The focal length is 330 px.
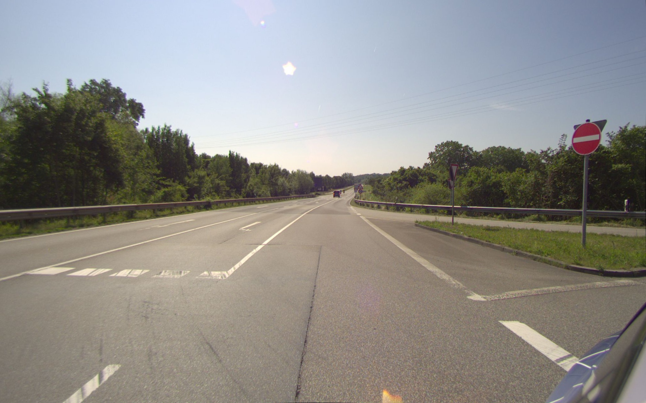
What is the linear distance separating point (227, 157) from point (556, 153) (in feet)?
206

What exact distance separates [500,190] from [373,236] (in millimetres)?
22194

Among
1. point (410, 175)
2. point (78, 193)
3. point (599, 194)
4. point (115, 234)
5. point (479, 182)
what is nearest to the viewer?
point (115, 234)

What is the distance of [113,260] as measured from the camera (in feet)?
22.7

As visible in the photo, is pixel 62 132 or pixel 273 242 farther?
pixel 62 132

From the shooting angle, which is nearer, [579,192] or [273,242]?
[273,242]

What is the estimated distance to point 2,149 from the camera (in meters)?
17.5

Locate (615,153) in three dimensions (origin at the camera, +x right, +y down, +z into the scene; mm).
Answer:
(19321, -2785, 21746)

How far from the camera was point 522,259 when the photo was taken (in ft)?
25.1

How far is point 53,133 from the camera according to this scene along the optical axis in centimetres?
1619

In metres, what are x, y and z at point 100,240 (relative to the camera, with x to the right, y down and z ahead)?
(-6.31, 1.19, 9.63)

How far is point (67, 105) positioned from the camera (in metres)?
16.2

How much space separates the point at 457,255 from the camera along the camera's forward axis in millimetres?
8038

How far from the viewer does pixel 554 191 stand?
2387 centimetres

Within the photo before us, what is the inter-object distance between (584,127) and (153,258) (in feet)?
34.2

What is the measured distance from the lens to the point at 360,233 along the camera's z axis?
39.6 ft

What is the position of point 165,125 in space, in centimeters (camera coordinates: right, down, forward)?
(-2304, -1038, 5007)

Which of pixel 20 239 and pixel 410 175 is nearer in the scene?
pixel 20 239

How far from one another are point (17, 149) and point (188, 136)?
44415 mm

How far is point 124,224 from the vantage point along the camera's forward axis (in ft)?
46.2

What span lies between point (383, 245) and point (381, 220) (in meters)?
8.88

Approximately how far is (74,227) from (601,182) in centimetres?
3047

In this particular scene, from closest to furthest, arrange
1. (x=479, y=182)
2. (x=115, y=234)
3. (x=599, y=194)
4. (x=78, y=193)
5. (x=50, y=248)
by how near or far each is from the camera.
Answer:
(x=50, y=248) < (x=115, y=234) < (x=78, y=193) < (x=599, y=194) < (x=479, y=182)
